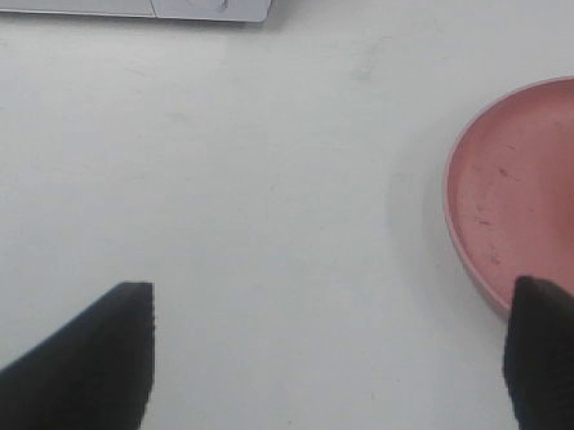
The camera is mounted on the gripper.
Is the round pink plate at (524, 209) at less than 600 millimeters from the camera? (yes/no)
Yes.

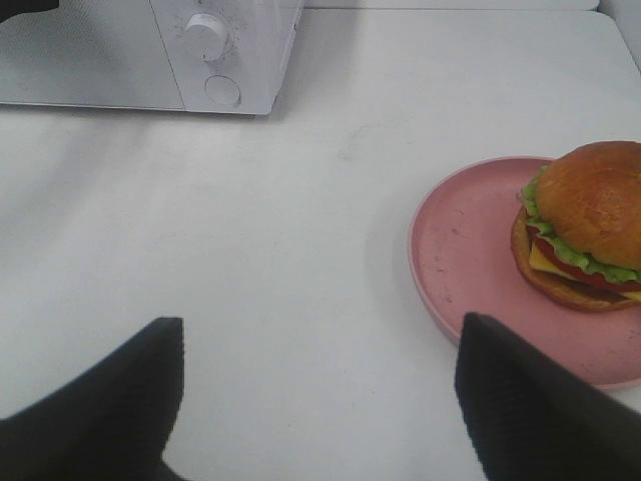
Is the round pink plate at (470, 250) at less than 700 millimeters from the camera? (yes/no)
Yes.

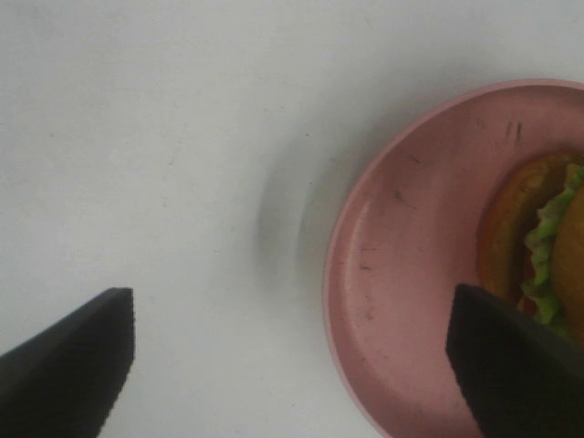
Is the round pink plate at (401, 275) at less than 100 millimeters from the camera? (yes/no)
No.

